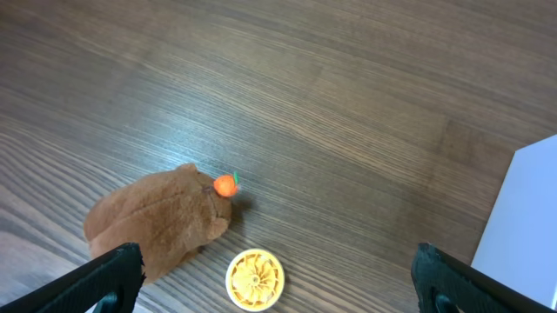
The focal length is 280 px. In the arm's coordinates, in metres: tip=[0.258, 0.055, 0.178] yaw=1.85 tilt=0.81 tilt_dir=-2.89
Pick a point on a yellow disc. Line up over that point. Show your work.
Yellow disc: pixel (254, 273)
Going straight down, the gripper lands at: (271, 259)
Error right in the image ≈ -0.014 m
Error up in the image ≈ -0.012 m
Image right, in the arm's axes = (cos(yaw), sin(yaw)) = (cos(1.85), sin(1.85)) = (-0.276, 0.961)
Image up, in the arm's axes = (-sin(yaw), cos(yaw)) = (-0.961, -0.276)
Move = error right × image right + error up × image up = -0.014 × (-0.276, 0.961) + (-0.012) × (-0.961, -0.276) = (0.015, -0.010) m
New position = tip + move = (0.258, 0.055) + (0.015, -0.010) = (0.273, 0.045) m
Distance to move = √(0.015² + (-0.010)²) = 0.018 m
Lined up before the move (within 0.02 m)? 0.018 < 0.02, so yes
